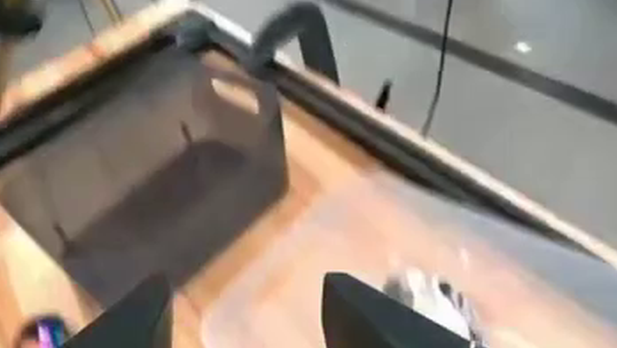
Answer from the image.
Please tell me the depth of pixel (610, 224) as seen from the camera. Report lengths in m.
1.423 metres
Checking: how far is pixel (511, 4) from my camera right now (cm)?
219.6 centimetres
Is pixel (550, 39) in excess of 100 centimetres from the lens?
Yes
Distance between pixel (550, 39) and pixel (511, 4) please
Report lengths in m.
0.274 metres
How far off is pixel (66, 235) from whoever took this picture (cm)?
46.2 centimetres
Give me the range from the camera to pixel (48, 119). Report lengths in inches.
23.3 inches
